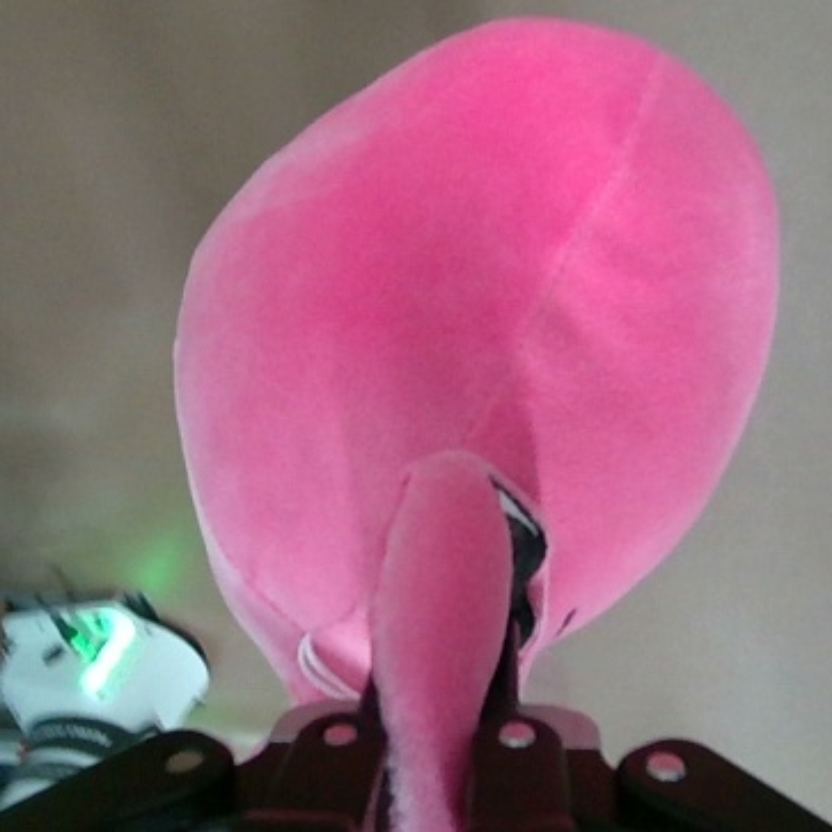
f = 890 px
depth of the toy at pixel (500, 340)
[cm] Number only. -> 16.9
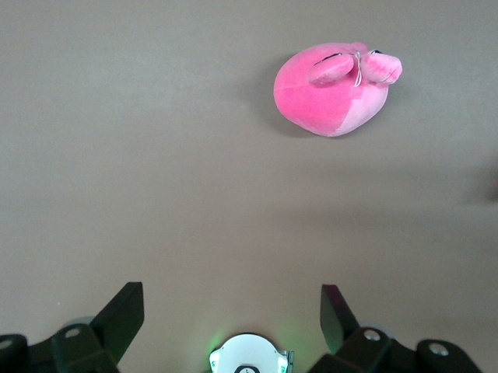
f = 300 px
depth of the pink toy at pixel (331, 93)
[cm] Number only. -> 44.0
